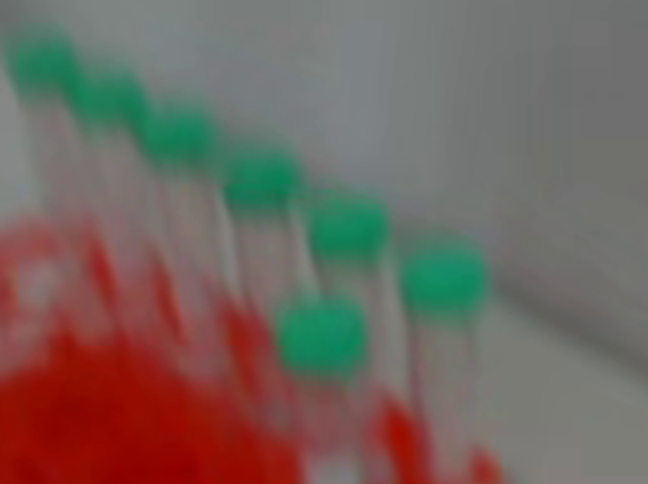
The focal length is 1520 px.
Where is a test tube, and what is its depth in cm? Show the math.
Pixel: (39, 61)
Edge pixels: (34, 34), (81, 212)
Size in pixels = √((81 − 34)² + (212 − 34)²) = 184 px
Actual size ≈ 5.5 cm
Depth = focal length × actual size / size in pixels = 1520 × 5.5 / 184 = 45.4 cm
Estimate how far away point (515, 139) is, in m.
0.554
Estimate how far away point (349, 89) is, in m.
0.606
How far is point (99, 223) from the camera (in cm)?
47.7
